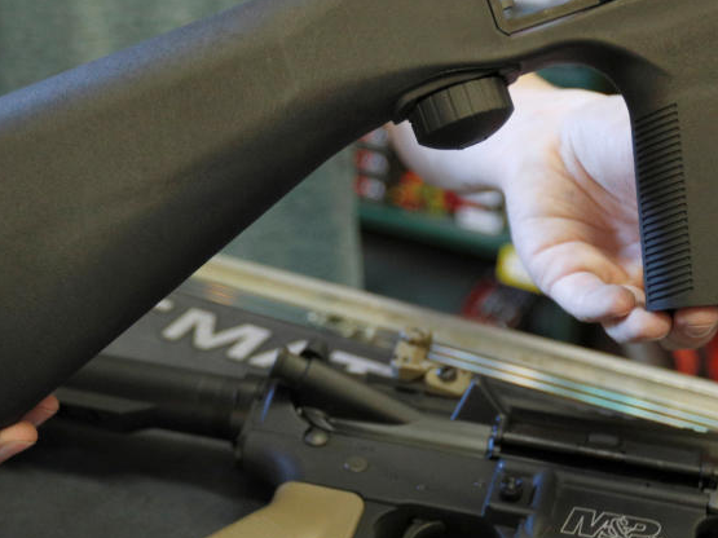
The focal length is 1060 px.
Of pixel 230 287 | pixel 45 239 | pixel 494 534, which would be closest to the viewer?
pixel 45 239

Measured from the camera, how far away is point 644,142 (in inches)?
20.9

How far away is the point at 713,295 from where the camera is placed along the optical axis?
1.70ft

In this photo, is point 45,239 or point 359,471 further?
point 359,471

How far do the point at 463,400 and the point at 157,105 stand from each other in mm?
299

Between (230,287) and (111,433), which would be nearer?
(111,433)

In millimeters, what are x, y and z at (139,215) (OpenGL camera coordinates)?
(-97, 24, -463)

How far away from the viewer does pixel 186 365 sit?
2.53 ft

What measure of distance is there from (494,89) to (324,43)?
0.08 meters

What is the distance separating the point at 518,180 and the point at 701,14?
185 mm

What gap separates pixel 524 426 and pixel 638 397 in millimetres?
157

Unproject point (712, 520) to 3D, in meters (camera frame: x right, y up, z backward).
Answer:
(0.19, -0.14, -0.60)

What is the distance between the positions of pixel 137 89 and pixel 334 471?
274mm

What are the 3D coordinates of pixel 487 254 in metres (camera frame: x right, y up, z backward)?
(0.21, 0.02, -1.75)

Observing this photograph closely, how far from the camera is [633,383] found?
31.0 inches

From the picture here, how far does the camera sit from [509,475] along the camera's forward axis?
62 centimetres

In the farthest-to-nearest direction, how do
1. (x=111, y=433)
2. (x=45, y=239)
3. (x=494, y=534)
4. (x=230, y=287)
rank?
(x=230, y=287), (x=111, y=433), (x=494, y=534), (x=45, y=239)

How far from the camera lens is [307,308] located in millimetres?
862

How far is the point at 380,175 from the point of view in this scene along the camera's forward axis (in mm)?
1691

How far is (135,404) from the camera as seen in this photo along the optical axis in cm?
68

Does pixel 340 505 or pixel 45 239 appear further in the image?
pixel 340 505

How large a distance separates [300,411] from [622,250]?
220 mm

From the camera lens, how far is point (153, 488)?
0.67m
